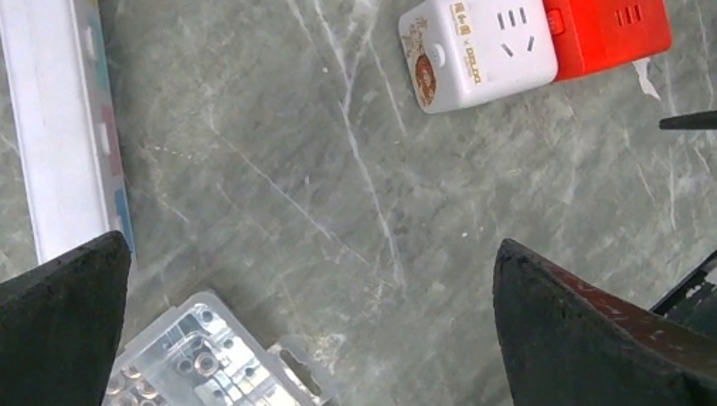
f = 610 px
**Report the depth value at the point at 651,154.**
38.6 centimeters

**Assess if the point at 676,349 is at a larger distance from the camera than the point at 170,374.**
no

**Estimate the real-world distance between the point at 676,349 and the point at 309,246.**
27.4 centimeters

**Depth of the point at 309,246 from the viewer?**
34.9 centimeters

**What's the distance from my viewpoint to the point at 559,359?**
10.7 centimeters

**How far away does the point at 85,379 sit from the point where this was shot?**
12.1 centimeters

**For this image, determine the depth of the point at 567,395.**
10.3 centimeters

